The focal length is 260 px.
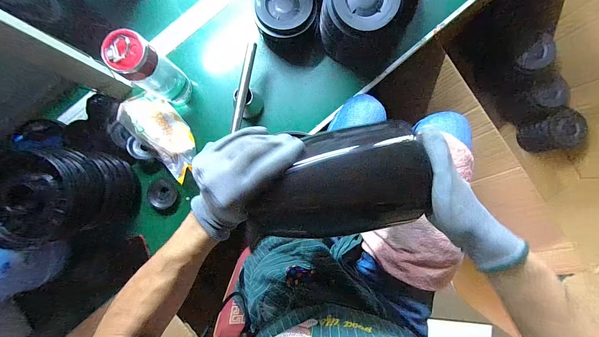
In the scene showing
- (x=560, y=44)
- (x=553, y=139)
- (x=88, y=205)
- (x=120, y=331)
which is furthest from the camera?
(x=553, y=139)

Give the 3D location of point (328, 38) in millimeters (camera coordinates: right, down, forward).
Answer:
(59, -263, 520)

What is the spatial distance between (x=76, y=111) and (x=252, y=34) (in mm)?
404

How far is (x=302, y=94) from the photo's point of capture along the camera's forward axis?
1.815ft

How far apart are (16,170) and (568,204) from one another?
5.035ft

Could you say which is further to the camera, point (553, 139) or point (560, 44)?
point (553, 139)

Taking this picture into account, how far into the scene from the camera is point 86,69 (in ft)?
1.519

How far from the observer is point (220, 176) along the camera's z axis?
0.244m

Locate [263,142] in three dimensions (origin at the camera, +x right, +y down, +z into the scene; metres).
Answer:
(-0.037, -0.026, 0.259)

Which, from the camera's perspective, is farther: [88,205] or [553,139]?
[553,139]

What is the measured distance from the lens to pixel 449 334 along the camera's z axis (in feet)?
4.290

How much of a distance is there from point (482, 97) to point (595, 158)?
1.258ft

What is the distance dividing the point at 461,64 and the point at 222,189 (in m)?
0.987

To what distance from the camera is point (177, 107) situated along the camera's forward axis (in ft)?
1.789

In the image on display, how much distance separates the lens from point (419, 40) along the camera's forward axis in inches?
21.56

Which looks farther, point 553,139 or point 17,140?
point 553,139

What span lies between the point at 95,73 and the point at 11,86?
0.423ft

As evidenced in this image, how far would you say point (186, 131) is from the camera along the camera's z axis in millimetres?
524

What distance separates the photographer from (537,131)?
0.841m

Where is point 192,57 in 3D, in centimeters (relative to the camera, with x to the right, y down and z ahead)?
(-23.1, -24.1, 55.7)

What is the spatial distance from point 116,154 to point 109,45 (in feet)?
0.767

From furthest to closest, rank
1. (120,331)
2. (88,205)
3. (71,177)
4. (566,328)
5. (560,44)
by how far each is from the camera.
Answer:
(560,44) → (88,205) → (71,177) → (120,331) → (566,328)

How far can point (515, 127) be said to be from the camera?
0.882 metres
